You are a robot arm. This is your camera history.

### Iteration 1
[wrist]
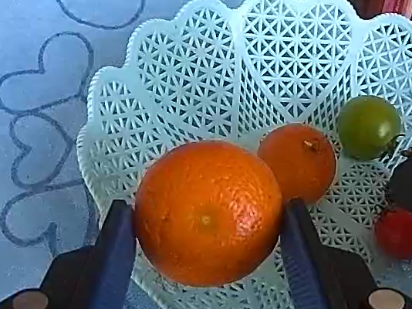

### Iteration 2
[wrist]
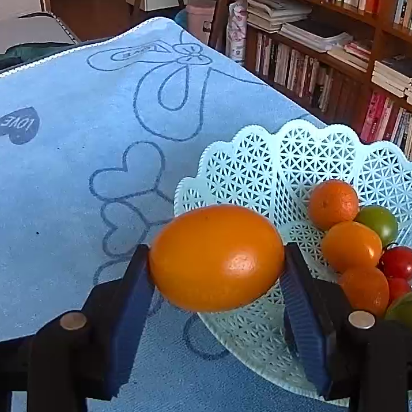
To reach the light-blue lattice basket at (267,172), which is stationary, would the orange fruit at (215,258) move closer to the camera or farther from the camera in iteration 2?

farther

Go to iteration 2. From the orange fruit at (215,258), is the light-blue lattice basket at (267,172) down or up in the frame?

up

